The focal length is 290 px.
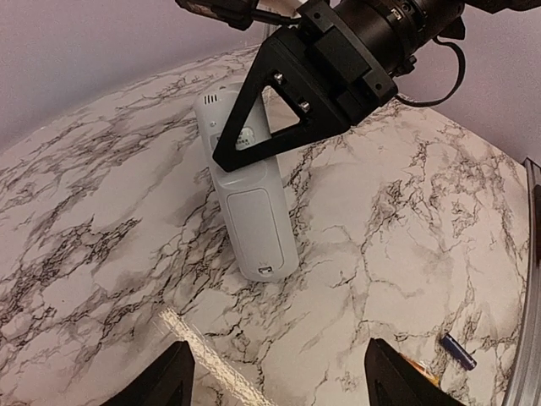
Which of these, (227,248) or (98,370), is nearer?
(98,370)

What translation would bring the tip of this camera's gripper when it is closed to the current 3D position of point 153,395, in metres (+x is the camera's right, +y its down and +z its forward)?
(-0.034, -0.003, -0.032)

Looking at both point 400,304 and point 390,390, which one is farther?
point 400,304

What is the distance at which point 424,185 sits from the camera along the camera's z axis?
338mm

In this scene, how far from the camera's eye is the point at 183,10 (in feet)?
1.590

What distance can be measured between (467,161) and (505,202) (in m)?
0.095

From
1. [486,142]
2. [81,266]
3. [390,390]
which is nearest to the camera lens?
[390,390]

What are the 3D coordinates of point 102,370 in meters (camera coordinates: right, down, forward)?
(-0.131, 0.122, 0.164)

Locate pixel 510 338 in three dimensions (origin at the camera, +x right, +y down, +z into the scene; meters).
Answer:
(0.237, 0.131, 0.199)

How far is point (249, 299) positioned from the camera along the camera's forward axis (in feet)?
0.726

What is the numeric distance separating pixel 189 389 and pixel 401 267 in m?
0.225

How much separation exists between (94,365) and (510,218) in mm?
510

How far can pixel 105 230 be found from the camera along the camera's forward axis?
0.249m

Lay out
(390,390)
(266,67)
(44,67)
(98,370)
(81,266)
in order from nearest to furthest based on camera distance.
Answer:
(390,390)
(266,67)
(98,370)
(81,266)
(44,67)

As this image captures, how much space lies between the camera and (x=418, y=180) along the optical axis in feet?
1.125

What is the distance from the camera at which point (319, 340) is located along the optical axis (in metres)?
0.202

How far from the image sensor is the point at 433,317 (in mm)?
217

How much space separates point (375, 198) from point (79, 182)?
354 millimetres

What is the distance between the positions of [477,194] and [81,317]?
48.8 centimetres

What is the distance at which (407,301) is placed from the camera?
0.228 meters

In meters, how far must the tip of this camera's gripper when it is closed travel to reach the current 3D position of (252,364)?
0.112

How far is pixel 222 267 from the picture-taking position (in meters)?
0.238

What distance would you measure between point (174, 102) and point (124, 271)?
302 millimetres

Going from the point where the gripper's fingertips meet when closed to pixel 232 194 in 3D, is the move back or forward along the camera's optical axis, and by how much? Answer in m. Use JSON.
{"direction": "forward", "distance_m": 0.093}

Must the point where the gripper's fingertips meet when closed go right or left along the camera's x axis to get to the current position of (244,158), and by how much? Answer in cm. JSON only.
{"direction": "left", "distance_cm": 2.0}

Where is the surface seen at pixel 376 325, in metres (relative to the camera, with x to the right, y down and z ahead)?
(0.083, 0.096, 0.213)

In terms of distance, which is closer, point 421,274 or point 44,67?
point 421,274
